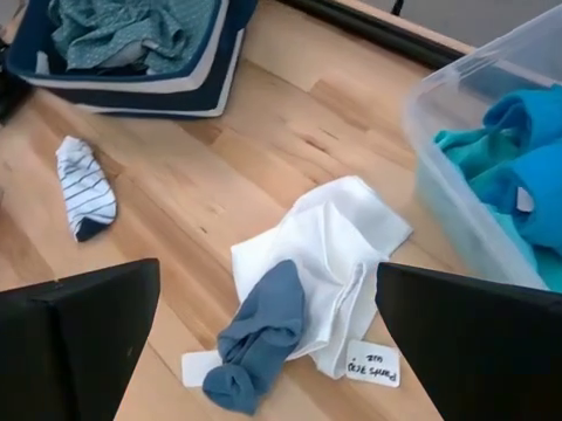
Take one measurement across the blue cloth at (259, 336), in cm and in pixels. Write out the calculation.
Physical size ≈ 6.1 cm
Edge pixels: (233, 319), (288, 354)
Size in the image = sqrt((288 - 233)^2 + (354 - 319)^2) = 65 px
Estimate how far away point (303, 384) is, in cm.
37.0
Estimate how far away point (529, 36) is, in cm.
26.1
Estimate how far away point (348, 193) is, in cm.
37.6
